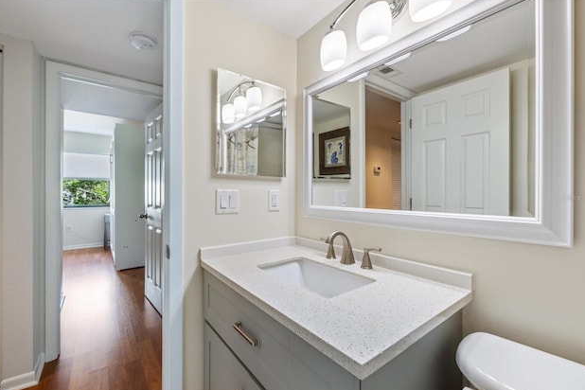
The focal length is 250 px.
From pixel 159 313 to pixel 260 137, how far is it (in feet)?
6.93

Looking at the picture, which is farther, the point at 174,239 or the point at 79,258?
the point at 79,258

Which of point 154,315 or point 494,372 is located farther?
point 154,315

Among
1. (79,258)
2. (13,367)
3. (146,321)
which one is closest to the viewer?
(13,367)

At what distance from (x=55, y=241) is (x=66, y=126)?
4.20 m

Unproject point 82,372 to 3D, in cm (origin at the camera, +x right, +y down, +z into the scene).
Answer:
(-138, 117, 166)

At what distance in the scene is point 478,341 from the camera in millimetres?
699

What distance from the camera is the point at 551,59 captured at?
0.68 m

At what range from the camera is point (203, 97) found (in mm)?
1220

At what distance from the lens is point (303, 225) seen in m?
1.51

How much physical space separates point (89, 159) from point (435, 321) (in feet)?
22.2

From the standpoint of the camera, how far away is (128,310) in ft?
8.30

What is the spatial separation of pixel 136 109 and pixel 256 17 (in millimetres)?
2226

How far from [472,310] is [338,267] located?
0.49 m

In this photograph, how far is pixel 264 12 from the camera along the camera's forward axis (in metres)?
1.34

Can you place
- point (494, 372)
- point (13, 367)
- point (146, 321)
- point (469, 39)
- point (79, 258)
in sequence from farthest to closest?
point (79, 258)
point (146, 321)
point (13, 367)
point (469, 39)
point (494, 372)

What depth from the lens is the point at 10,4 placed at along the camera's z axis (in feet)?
4.24

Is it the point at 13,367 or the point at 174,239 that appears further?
the point at 13,367

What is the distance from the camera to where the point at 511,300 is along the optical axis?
756 millimetres

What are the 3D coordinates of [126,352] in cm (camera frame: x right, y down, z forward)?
(-123, 117, 187)

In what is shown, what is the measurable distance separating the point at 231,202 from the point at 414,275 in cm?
89

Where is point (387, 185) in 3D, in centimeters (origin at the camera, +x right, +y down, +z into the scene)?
(42, -4, 112)

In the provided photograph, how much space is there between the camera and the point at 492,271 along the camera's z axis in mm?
794
